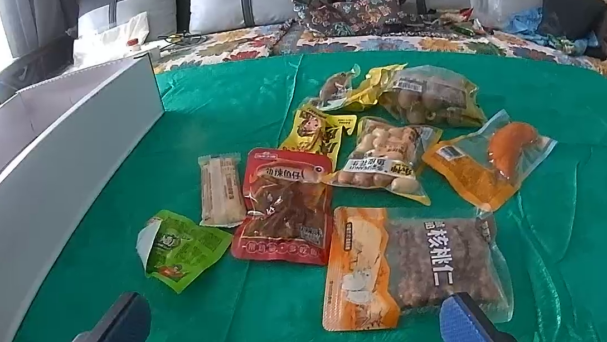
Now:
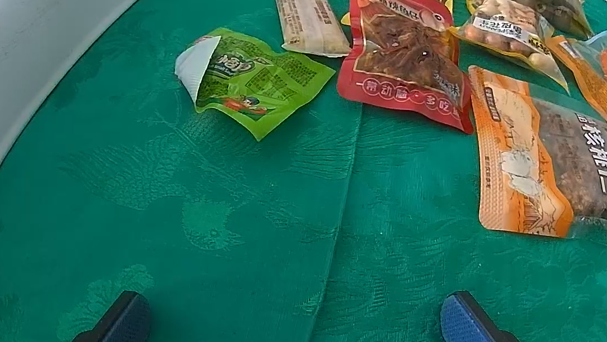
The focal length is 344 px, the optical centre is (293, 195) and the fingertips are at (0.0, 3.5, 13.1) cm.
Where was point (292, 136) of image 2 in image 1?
[204, 288]
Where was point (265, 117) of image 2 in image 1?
[182, 279]
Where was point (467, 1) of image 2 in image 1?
[357, 137]
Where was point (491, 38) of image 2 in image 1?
[358, 177]
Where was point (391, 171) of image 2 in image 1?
[262, 303]
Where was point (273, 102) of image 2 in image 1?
[190, 268]
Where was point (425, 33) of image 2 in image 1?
[298, 193]
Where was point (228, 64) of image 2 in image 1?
[166, 241]
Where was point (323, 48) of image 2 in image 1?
[226, 220]
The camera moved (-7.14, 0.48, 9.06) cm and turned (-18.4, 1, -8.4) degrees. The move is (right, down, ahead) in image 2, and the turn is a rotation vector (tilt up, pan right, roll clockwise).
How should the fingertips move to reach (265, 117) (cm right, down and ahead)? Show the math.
Match in image 1: (182, 279)
Lens distortion: too large to triangulate
Depth ≈ 13.7 cm
Right of the camera = (x - centre x) · depth / focal length = (265 - 293) · 13.7 / 344 = -1.1 cm
Down from the camera = (y - centre y) · depth / focal length = (117 - 195) · 13.7 / 344 = -3.1 cm
From the fingertips = (right, down, depth) - fingertips = (-1.1, -3.1, 13.7) - (0.0, 3.5, 13.1) = (-1.1, -6.6, 0.6) cm
Is that point where the fingertips would close? no
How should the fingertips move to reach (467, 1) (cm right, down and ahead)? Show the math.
Match in image 1: (357, 137)
Lens distortion: too large to triangulate
Depth ≈ 23.1 cm
Right of the camera ≈ 14.9 cm
Down from the camera ≈ -16.6 cm
From the fingertips = (right, down, depth) - fingertips = (14.9, -16.6, 23.1) - (0.0, 3.5, 13.1) = (14.9, -20.1, 10.0) cm
Is that point where the fingertips would close? no
